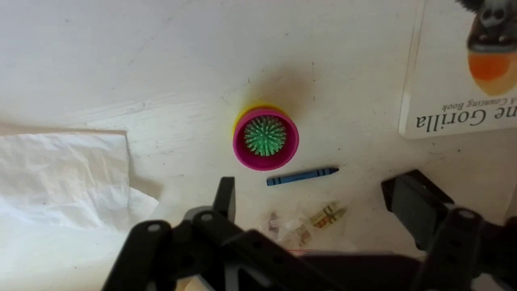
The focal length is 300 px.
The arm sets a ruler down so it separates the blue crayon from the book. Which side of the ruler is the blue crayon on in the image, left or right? Left
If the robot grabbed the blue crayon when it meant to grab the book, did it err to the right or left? Left
